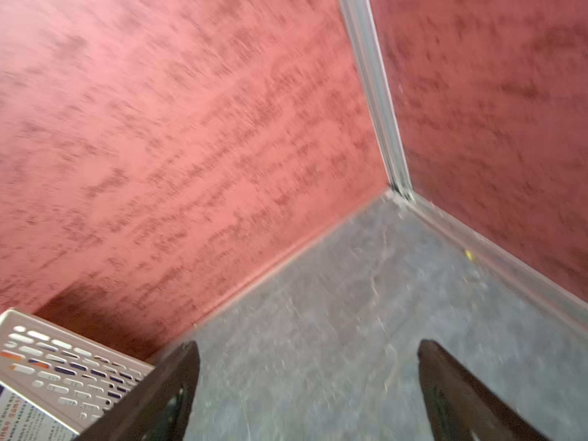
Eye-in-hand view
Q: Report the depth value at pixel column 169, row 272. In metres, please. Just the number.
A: 0.510
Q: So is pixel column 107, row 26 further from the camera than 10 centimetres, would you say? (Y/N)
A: Y
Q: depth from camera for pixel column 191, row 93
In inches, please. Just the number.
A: 14.9
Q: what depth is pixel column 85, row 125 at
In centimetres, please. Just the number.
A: 35.9
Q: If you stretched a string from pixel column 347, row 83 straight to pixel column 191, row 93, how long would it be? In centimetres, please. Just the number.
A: 26.6
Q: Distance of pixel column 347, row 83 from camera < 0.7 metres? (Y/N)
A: Y
